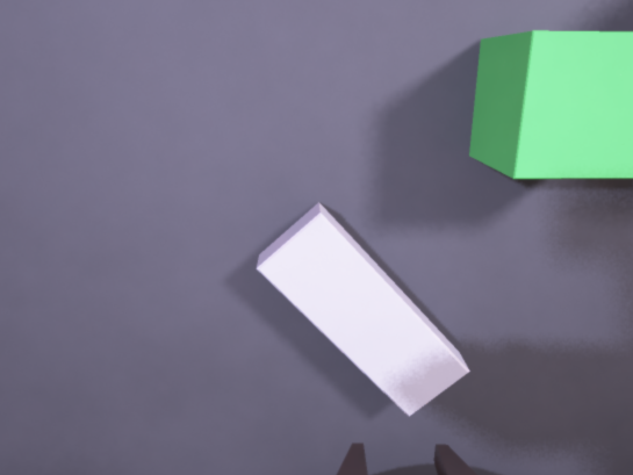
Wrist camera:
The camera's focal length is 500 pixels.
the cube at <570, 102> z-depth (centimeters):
17.2
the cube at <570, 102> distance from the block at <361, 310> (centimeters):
12.0
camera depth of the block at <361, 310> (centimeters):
23.0
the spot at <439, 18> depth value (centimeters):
20.8
